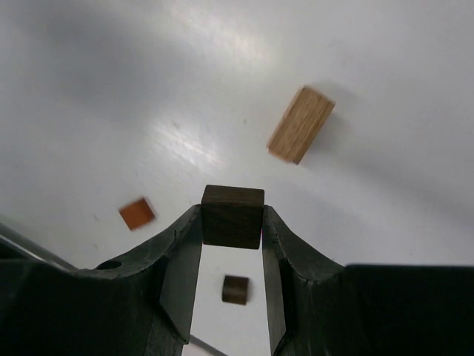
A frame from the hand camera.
After the long brown wood block @ (309, 107) and the dark brown cube @ (232, 211) trade places, the long brown wood block @ (309, 107) ends up on which side of where it started in the image, right or left?
[A] right
[B] left
Answer:
[B] left
If a line-scan sensor read this frame column by column starting from the left edge, which would it capture first, the long brown wood block @ (309, 107) or the dark brown cube @ (232, 211)?
[A] the dark brown cube
[B] the long brown wood block
Answer:
[A] the dark brown cube
Scanning upward from the bottom edge of the image, which of the dark brown cube @ (232, 211) or the long brown wood block @ (309, 107) do you hit last?
[A] the long brown wood block
[B] the dark brown cube
Answer:
[A] the long brown wood block
Sorting objects by depth in ascending order, with depth measured from the camera, which comes first, the long brown wood block @ (309, 107) or the dark brown cube @ (232, 211)?
[A] the dark brown cube
[B] the long brown wood block
Answer:
[A] the dark brown cube
If a depth map placed the long brown wood block @ (309, 107) at the distance where the dark brown cube @ (232, 211) really is, would the mapped distance for the long brown wood block @ (309, 107) be too high or too low?
[A] too low
[B] too high
Answer:
[A] too low
